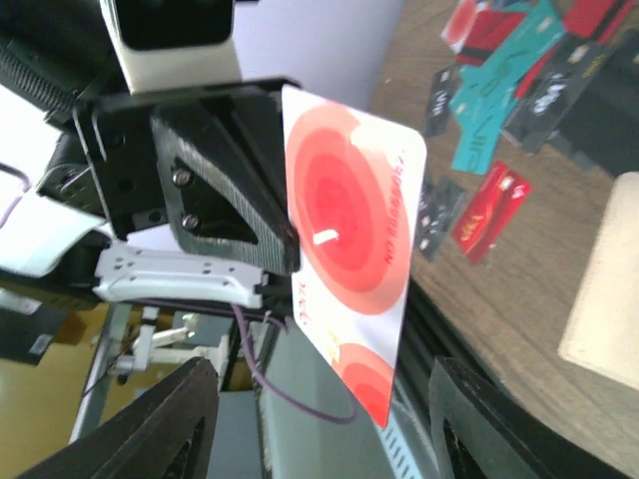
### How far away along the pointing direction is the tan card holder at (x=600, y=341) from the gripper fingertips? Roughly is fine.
0.11 m

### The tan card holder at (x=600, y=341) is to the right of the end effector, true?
Yep

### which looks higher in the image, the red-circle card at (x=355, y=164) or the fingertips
The red-circle card at (x=355, y=164)

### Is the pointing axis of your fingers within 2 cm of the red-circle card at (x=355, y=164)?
Nope

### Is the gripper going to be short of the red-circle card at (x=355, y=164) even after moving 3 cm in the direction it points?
Nope

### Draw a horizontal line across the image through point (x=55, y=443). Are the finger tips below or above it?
Above

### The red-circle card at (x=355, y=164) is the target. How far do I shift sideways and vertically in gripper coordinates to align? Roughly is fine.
0.01 m to the right; 0.05 m up

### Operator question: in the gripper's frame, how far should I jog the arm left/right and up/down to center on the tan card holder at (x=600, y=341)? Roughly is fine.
0.17 m to the right; 0.08 m down

